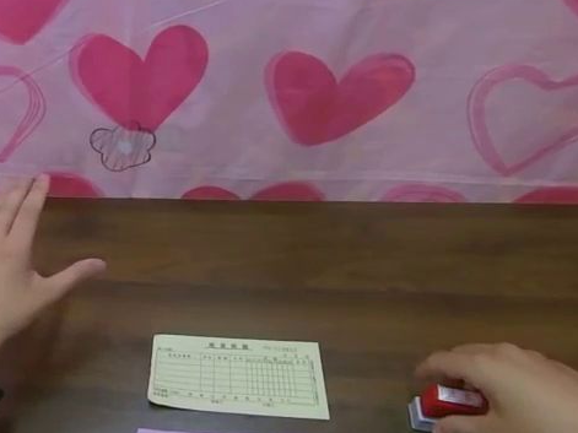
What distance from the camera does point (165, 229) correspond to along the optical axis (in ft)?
2.343

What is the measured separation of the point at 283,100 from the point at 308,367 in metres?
0.310

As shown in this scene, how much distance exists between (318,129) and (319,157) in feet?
0.162

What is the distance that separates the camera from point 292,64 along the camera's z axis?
0.608m

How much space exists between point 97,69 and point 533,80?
0.458m

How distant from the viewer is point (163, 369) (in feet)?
1.867

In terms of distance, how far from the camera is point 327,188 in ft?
2.509

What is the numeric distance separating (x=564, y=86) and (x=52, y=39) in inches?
21.21

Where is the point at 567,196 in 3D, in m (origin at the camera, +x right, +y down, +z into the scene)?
(0.324, -0.031, 0.808)

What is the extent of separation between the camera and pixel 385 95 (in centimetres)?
66.0

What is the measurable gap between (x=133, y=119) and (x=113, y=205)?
15.4cm

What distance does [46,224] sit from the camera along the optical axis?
2.295ft

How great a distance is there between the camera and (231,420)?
547 millimetres

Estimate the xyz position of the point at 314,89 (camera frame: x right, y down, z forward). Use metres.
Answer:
(0.026, -0.153, 0.637)

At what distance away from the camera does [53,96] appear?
24.24 inches

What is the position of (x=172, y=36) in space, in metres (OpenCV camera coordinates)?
(-0.119, -0.212, 0.580)

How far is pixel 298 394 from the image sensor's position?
57.7cm
